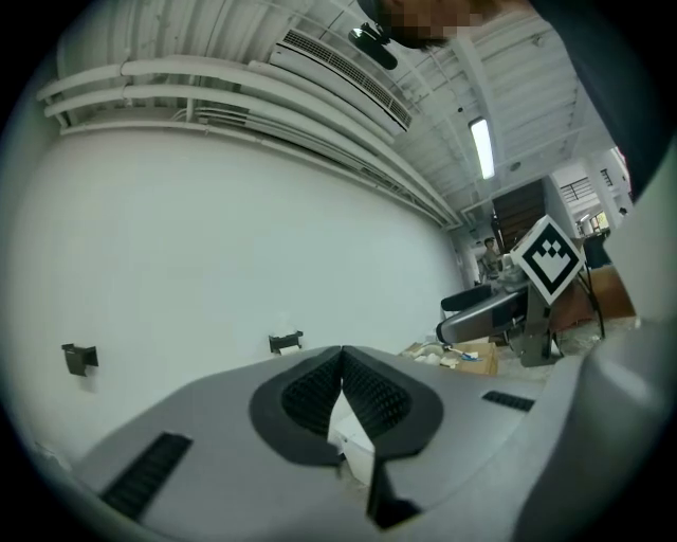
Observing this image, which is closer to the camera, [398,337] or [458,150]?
[398,337]

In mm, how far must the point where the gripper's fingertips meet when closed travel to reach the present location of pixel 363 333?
1112

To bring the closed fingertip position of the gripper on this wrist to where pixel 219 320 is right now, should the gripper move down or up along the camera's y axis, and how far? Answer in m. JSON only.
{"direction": "down", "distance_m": 0.188}

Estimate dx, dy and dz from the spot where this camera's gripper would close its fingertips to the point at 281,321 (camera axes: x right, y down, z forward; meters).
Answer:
(-0.319, 0.228, 0.720)

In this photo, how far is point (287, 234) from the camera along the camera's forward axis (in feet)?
3.23

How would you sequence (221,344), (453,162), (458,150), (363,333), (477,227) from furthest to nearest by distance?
(477,227)
(453,162)
(458,150)
(363,333)
(221,344)

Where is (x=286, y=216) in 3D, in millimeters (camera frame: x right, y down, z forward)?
(-351, -362, 1013)

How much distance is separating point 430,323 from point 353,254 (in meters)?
1.34

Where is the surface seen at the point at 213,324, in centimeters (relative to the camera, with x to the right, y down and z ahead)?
(-59.9, 25.9, 62.8)

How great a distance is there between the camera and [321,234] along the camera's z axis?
1139 mm

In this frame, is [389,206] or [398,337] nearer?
[398,337]

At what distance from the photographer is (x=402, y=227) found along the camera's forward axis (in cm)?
191.4

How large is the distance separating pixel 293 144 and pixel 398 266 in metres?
1.56

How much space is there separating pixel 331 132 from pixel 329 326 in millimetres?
1421

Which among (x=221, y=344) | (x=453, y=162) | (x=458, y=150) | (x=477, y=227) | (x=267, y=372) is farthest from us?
(x=477, y=227)

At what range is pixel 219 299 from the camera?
0.68 metres

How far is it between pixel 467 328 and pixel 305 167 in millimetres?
1515

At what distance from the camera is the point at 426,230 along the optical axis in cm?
243.4

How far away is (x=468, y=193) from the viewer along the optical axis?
2360mm

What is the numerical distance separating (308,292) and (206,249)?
62.1cm

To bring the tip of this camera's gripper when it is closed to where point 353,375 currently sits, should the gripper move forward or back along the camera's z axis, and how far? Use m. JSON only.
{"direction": "back", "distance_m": 0.021}

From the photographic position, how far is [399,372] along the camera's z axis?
69mm

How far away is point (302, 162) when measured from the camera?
1227mm

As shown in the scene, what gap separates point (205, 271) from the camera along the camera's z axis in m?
0.66

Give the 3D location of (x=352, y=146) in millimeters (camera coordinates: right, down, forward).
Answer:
(120, -1038, 1139)

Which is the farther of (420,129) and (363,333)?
(420,129)

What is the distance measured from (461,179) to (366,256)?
236.9 centimetres
